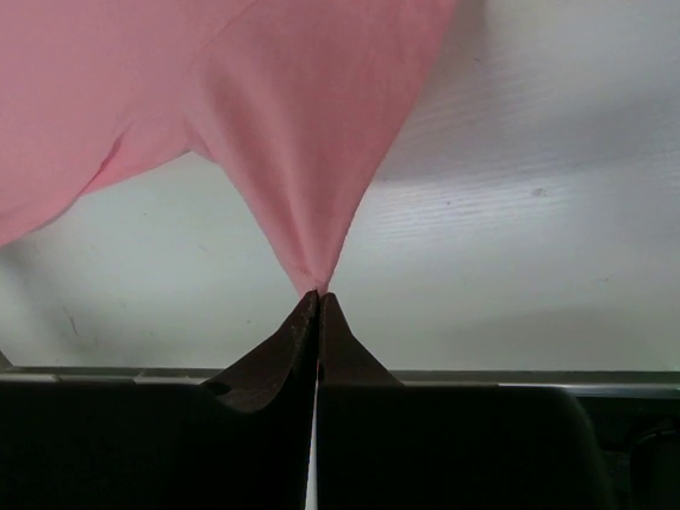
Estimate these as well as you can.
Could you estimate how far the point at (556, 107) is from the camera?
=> approximately 207 millimeters
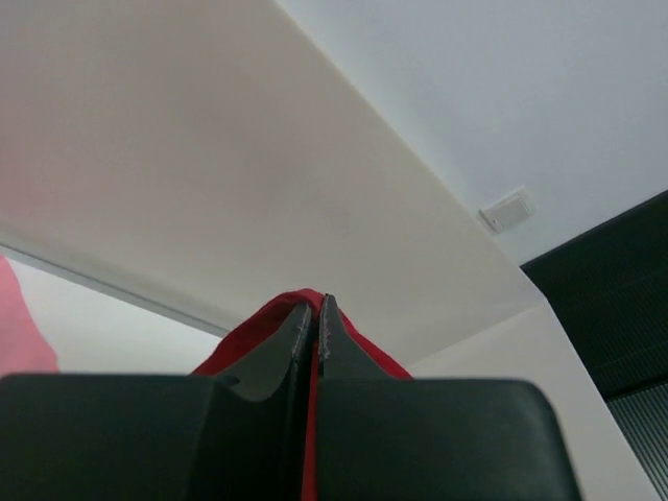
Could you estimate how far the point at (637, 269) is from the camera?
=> approximately 2256 millimeters
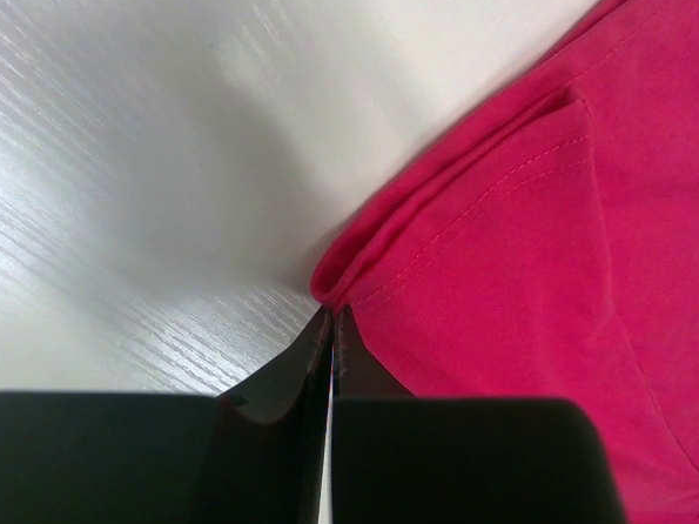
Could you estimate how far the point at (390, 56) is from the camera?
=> approximately 132 millimeters
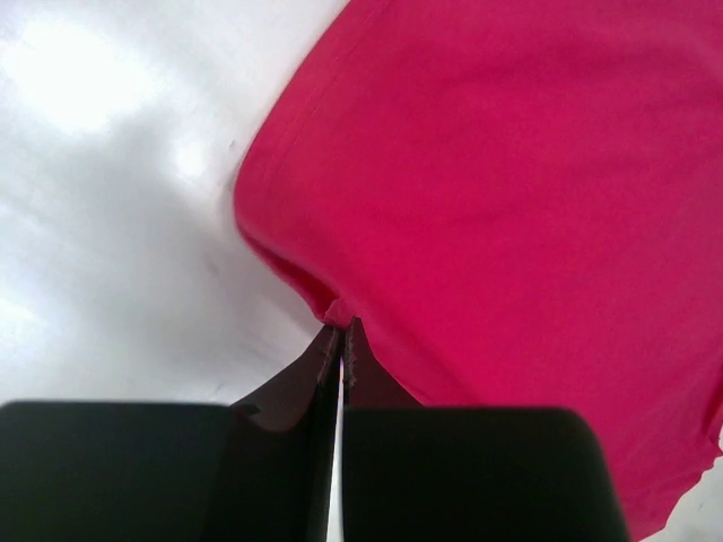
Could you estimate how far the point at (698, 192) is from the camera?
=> approximately 383 millimeters
